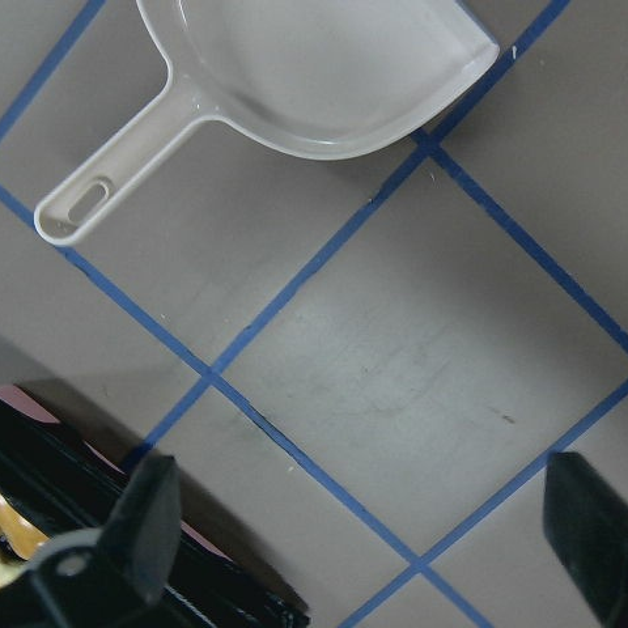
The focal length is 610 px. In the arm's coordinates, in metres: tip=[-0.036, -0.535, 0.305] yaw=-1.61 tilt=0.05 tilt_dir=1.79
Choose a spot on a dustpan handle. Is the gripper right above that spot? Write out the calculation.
Dustpan handle: at (94, 189)
Where the gripper would land: (362, 275)
Gap right in the picture ≈ -0.166 m
Gap up in the picture ≈ 0.067 m
Picture right, in the arm's axes = (cos(yaw), sin(yaw)) = (cos(-1.61), sin(-1.61)) = (-0.039, -0.999)
Picture up, in the arm's axes = (-sin(yaw), cos(yaw)) = (0.999, -0.039)
Move = gap right × picture right + gap up × picture up = -0.166 × (-0.039, -0.999) + 0.067 × (0.999, -0.039) = (0.073, 0.163) m
Target = tip + move = (-0.036, -0.535) + (0.073, 0.163) = (0.037, -0.372) m
Distance to move = √(0.073² + 0.163²) = 0.179 m
Lined up (within 0.02 m)? 0.179 ≥ 0.02, so no
